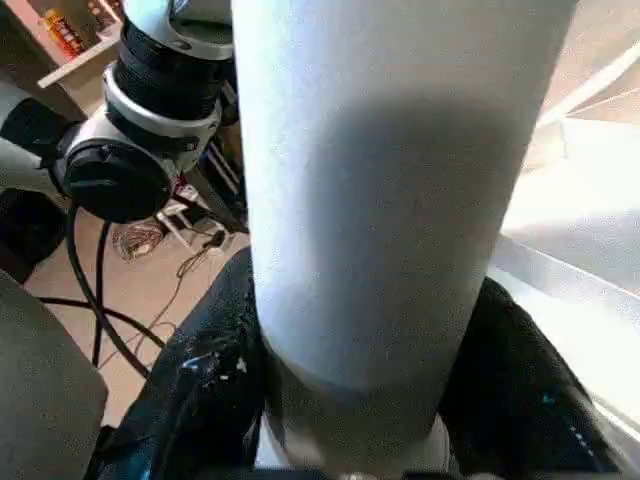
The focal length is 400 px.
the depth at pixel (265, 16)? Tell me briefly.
Depth: 4.8 centimeters.
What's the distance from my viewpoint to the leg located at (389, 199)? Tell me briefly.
5.3 centimeters or so.
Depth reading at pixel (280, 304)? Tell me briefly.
6.7 centimeters or so.
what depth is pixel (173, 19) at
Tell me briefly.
Estimated at 20.7 centimeters.
